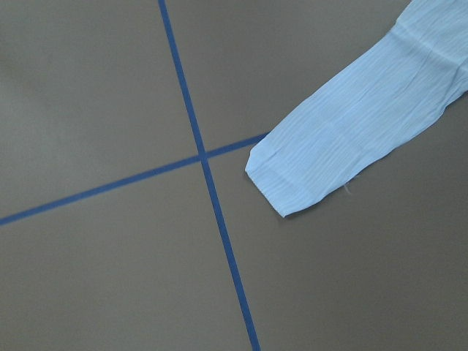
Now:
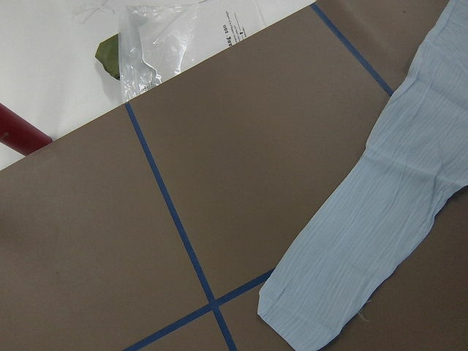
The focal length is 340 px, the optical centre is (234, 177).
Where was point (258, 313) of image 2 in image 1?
[246, 170]
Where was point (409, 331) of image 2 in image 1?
[389, 209]
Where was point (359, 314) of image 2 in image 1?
[344, 187]
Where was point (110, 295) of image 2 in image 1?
[98, 131]
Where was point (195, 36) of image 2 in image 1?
out of view
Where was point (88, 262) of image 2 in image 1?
[79, 95]
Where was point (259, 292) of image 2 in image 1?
[250, 151]
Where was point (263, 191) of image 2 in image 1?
[274, 53]
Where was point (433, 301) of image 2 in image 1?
[420, 186]
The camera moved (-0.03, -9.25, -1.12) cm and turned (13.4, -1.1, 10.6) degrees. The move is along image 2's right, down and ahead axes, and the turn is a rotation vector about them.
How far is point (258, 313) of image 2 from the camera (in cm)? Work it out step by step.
In image 1: (246, 170)
Lens distortion: small
Corrected for the turn = (246, 170) rotated by (-13.4, 1.1, -10.6) degrees = (259, 247)
Parallax in y = 247 − 313 = -66 px
Pixels from centre = 247 − 177 = 70 px
Depth = (focal length × move down − pixels from centre × move ahead) / parallax = (340 × (-9.25) − 70 × (-1.12)) / (-66) = (-3145 − (-78.4)) / (-66) = -3066.6 / (-66) = 46.5 cm
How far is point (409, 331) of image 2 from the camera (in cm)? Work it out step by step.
In image 1: (389, 209)
Lens distortion: small
Corrected for the turn = (389, 209) rotated by (-13.4, 1.1, -10.6) degrees = (414, 261)
Parallax in y = 261 − 331 = -70 px
Pixels from centre = 261 − 177 = 84 px
Depth = (focal length × move down − pixels from centre × move ahead) / parallax = (340 × (-9.25) − 84 × (-1.12)) / (-70) = (-3145 − (-94.08)) / (-70) = -3050.92 / (-70) = 43.6 cm
